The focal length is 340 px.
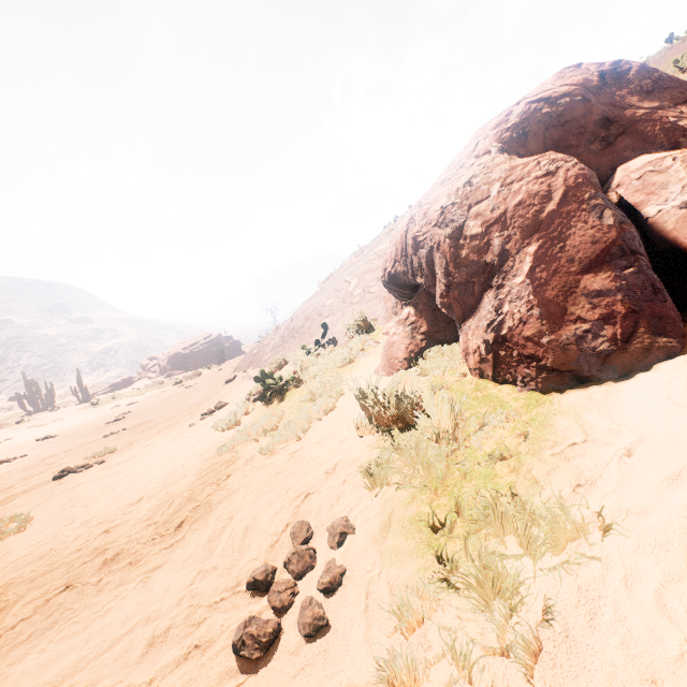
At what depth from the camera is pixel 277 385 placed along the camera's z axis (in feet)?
18.5

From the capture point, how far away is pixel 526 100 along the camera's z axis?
338 cm

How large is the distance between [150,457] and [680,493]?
6.54 m

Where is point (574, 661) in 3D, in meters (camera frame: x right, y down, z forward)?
(0.72, 1.00, 1.07)

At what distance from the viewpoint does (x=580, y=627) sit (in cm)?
115

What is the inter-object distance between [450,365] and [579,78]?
10.3 ft

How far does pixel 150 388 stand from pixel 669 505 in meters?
32.9

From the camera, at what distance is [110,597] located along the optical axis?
2328 mm

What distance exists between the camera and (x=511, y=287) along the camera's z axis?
2549 millimetres

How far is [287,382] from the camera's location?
582cm

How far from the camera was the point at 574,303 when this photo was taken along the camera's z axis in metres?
2.31

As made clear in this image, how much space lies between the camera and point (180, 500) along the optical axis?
140 inches

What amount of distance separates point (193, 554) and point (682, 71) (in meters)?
12.9

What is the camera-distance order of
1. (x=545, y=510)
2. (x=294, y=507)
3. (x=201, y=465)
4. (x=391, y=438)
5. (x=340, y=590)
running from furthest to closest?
(x=201, y=465), (x=391, y=438), (x=294, y=507), (x=340, y=590), (x=545, y=510)

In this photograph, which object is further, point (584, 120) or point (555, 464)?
point (584, 120)

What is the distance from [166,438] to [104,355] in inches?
3291

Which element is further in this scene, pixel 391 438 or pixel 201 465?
pixel 201 465

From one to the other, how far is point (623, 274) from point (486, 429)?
1.35 meters

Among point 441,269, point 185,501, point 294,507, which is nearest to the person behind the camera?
point 294,507

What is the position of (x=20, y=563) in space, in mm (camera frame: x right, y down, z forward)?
(-3098, 2108, 3299)

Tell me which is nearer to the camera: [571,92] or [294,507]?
[294,507]

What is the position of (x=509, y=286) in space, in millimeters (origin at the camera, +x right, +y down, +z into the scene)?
(1241, -430, 2570)

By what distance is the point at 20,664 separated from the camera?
1.97m
